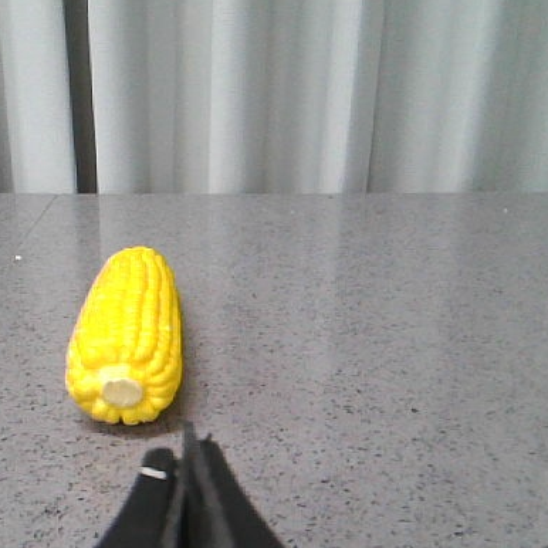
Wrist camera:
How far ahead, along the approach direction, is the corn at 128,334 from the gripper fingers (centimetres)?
Something like 17.4 cm.
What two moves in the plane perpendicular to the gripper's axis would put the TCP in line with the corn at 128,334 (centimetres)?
It's 2.3 cm to the left and 4.3 cm down in the gripper's frame.
